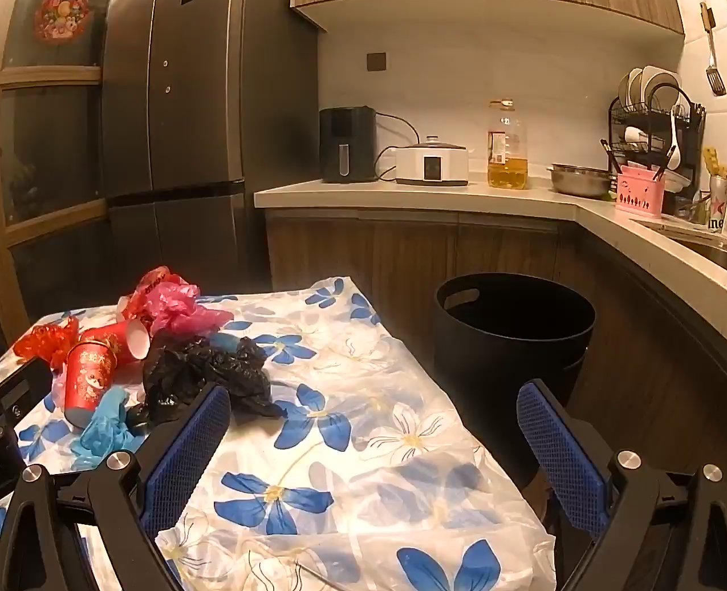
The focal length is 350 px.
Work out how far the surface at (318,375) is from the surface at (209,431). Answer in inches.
About 13 inches.
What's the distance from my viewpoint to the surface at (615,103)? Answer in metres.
Estimated at 1.07 metres.
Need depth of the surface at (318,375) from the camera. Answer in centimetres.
Roughly 42 centimetres from the viewpoint.
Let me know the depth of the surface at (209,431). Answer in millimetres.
93 millimetres or so.
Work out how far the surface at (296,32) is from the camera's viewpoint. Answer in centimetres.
113 centimetres or so.
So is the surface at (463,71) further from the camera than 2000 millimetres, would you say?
nope
